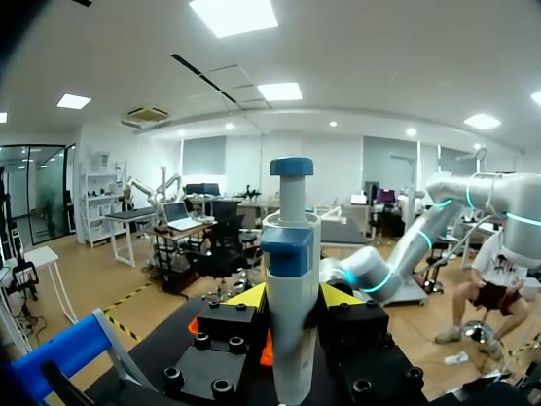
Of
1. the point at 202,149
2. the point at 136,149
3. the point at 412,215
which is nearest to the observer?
the point at 412,215

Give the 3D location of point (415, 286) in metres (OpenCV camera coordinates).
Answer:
(1.683, 0.989, 1.839)

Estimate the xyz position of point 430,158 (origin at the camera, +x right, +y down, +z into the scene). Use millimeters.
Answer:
(4394, -1294, 4386)

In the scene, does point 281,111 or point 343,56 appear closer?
point 343,56

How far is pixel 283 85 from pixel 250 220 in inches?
103.49

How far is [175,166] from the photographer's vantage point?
19.173 ft

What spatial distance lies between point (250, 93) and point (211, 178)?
10.119ft

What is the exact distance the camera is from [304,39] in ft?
4.925

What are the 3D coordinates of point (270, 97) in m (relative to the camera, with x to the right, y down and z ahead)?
(-0.023, -1.674, 3.000)

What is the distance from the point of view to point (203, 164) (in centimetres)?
559.6

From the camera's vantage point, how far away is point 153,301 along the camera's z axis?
180.8 centimetres

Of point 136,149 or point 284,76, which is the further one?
point 136,149

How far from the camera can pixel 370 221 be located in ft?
14.308

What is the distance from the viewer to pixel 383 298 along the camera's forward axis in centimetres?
47.6

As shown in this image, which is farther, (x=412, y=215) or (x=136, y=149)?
(x=136, y=149)

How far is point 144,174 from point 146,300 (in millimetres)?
4054

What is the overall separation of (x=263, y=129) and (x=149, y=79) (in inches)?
123.06

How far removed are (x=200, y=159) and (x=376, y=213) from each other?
4845 mm

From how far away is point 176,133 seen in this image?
482.0cm

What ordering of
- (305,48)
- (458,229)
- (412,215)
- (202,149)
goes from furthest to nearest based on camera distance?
(202,149) → (458,229) → (412,215) → (305,48)

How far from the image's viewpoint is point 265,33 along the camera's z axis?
144.2 centimetres

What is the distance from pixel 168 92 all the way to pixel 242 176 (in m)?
3.110

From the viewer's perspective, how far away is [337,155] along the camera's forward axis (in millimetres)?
4846
